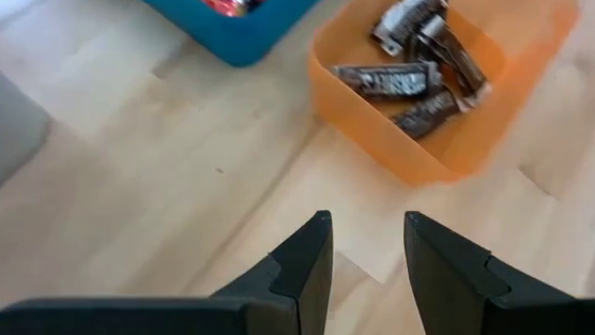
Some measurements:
Q1. Horizontally in the photo, is the path from the orange bin seen at 514,12 to the blue bin seen at 239,37 to the right or to the left? Return JSON.
A1. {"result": "left"}

Q2. Quick question: up or down in the image to get the gripper away from the orange bin seen at 514,12? Return JSON.
A2. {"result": "down"}

Q3. In the photo, which way is toward the blue bin seen at 239,37 for the gripper, vertically speaking? Return JSON.
A3. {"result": "up"}

